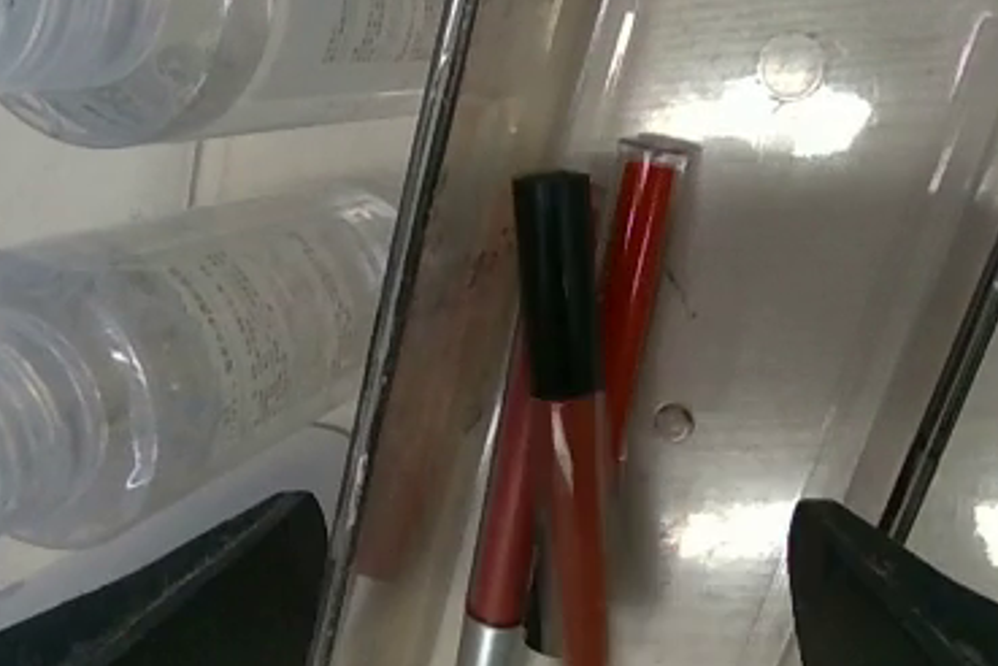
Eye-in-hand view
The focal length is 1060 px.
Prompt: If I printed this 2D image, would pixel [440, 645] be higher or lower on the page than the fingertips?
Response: lower

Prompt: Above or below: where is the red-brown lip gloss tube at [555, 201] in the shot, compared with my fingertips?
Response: above

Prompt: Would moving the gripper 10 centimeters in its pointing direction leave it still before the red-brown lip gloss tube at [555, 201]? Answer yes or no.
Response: no

